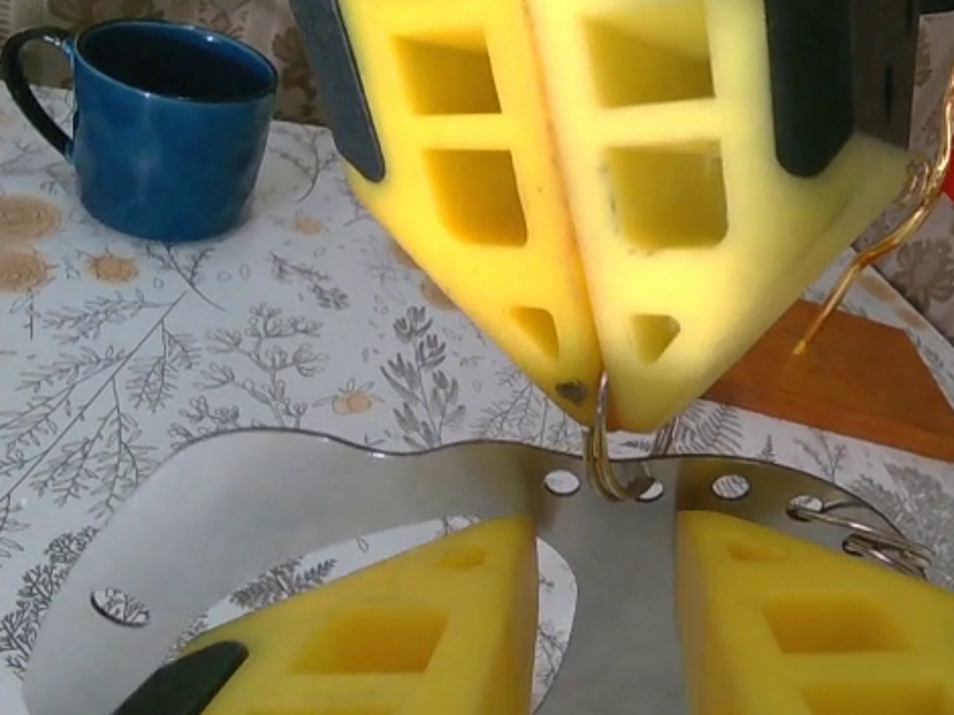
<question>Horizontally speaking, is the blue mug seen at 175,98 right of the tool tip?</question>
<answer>no</answer>
